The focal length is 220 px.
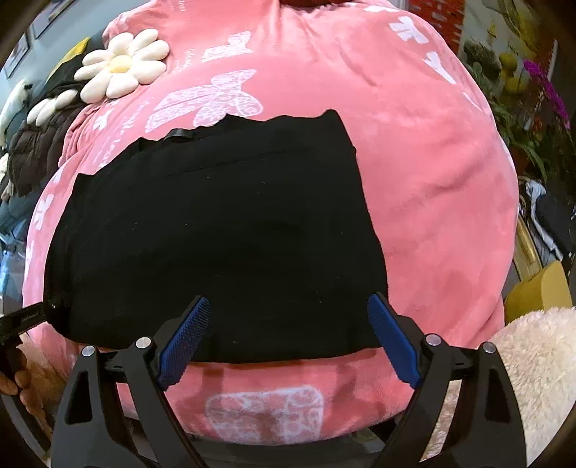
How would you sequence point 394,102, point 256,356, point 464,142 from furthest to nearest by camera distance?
1. point 394,102
2. point 464,142
3. point 256,356

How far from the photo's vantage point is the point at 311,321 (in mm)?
145

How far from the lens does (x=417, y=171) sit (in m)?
0.238

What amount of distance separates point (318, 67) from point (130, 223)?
53.8 centimetres

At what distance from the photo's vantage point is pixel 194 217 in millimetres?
194

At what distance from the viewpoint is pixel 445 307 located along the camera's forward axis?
0.165m

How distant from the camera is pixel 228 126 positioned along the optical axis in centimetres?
25.4

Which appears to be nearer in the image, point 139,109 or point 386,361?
point 386,361

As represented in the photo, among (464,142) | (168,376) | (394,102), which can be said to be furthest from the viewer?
(394,102)

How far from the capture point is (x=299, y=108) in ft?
0.949

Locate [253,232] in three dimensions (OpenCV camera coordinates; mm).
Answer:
(-29, -3, 184)

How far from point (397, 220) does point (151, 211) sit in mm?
257

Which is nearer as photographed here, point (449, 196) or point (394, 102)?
point (449, 196)

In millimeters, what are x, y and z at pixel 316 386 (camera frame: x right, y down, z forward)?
(22, 116, 143)

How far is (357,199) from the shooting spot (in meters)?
0.185

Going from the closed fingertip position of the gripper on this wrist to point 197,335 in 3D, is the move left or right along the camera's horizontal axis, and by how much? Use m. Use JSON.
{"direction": "left", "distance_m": 0.046}

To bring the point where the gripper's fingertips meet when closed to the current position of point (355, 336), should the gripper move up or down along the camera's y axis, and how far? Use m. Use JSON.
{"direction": "down", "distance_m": 0.032}

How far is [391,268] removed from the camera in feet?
0.606

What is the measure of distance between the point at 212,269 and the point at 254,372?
9.0 centimetres

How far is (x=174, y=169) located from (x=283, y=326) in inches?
8.10

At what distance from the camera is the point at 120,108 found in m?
0.518

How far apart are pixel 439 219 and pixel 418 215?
0.029 meters

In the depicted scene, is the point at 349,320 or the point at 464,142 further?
the point at 464,142

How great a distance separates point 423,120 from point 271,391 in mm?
420

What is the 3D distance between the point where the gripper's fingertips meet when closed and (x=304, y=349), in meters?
0.042

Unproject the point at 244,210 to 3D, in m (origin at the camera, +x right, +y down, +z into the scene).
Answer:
(-0.039, -0.023, 0.194)

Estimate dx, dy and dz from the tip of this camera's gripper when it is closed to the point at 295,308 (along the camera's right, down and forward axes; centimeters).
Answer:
(0.4, 1.4, 2.1)
